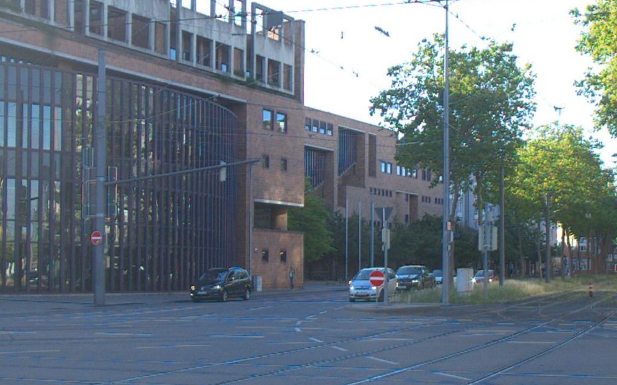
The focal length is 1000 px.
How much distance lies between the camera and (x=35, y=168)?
53.7 m

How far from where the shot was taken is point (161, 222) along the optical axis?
59219 millimetres

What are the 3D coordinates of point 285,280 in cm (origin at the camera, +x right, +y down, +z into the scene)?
(-170, 631, 7571)

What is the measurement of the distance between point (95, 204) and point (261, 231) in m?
25.3

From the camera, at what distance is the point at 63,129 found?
54.6 m

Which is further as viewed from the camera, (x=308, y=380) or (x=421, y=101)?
(x=421, y=101)

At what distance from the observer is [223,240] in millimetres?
66158

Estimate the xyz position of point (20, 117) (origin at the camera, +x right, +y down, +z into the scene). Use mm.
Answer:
(-15090, -3744, 53380)

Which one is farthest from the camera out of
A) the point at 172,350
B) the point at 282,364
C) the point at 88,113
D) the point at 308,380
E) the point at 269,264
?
the point at 269,264

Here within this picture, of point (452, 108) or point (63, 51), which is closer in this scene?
point (452, 108)

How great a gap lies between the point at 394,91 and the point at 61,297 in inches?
817

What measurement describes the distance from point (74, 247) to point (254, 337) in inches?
1270

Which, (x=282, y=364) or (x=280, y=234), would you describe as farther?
(x=280, y=234)

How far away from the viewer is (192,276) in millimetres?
61575

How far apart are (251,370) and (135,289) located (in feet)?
137

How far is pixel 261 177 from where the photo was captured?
73426 millimetres

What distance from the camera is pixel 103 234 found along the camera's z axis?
157 ft

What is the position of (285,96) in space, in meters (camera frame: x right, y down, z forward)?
(-1.76, -7.03, 78.13)

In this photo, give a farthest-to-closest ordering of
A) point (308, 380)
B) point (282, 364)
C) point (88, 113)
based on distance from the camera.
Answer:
point (88, 113), point (282, 364), point (308, 380)

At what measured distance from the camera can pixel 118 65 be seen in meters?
61.2

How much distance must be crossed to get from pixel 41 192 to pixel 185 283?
36.4ft

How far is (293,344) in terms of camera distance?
21.8 metres

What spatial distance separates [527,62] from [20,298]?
3540cm
